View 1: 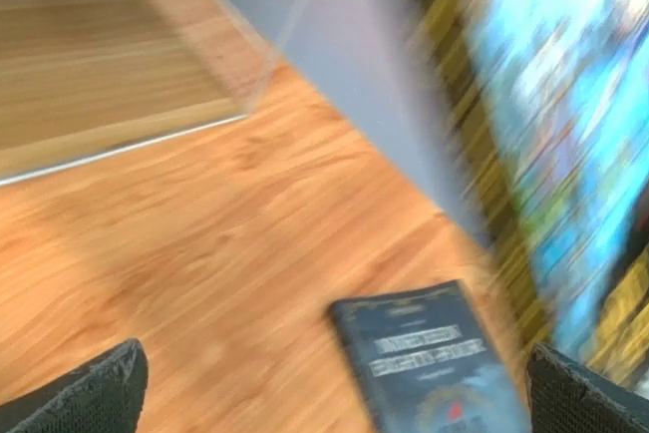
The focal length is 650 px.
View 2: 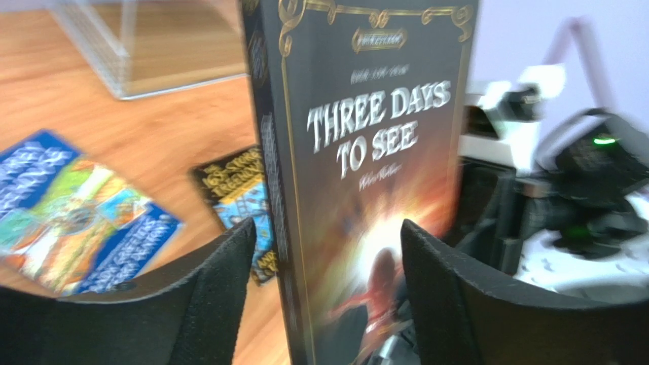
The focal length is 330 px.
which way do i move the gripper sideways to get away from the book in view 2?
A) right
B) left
A
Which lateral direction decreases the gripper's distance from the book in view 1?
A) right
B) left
A
